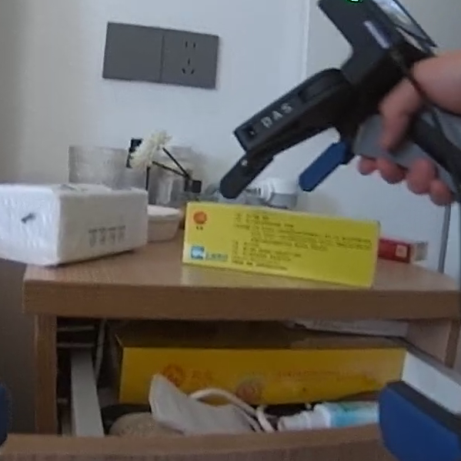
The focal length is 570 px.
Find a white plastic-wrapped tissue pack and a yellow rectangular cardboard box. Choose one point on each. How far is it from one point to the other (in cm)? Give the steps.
White plastic-wrapped tissue pack: at (35, 225), depth ≈ 41.3 cm
Yellow rectangular cardboard box: at (249, 238), depth ≈ 46.2 cm
Offset in the image plane ≈ 16.3 cm
Depth offset = 46.2 − 41.3 = 4.9 cm
Straight-line distance = √(offset in the image plane² + depth offset²) = √(16.3² + 4.9²) = 17.0 cm
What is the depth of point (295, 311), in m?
0.422
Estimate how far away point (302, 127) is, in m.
0.367
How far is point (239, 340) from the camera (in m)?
0.470
